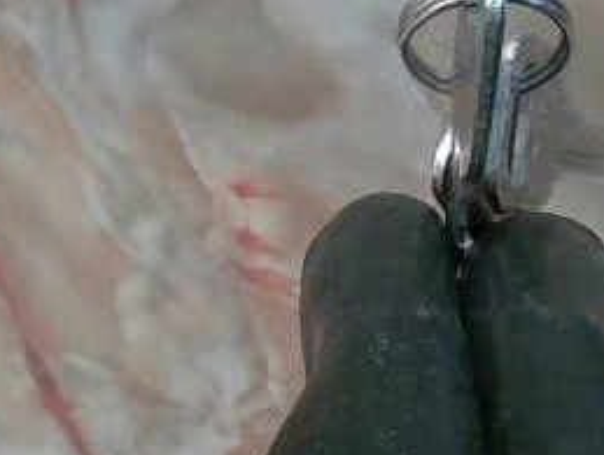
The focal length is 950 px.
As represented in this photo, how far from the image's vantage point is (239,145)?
342 mm

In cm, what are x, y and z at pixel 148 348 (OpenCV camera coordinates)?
(-7.0, 5.6, 44.2)

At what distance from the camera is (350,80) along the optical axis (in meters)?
0.302

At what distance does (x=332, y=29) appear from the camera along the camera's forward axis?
294 millimetres

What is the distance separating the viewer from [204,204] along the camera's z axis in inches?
14.50

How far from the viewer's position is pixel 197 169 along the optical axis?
1.177 ft

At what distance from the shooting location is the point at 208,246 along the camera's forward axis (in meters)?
0.381

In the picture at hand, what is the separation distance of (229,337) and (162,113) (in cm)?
10.8

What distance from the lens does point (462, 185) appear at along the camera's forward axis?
102 millimetres

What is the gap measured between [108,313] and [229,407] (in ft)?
0.229

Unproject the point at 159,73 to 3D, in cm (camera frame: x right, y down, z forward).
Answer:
(-5.0, -5.4, 33.9)

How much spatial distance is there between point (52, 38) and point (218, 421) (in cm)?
19.4

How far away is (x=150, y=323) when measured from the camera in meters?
0.430

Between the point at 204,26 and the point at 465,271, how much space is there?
24.0 cm

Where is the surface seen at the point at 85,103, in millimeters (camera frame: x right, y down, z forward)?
(-82, -46, 366)

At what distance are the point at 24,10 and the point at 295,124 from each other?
0.365 feet

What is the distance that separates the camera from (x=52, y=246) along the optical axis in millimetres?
430
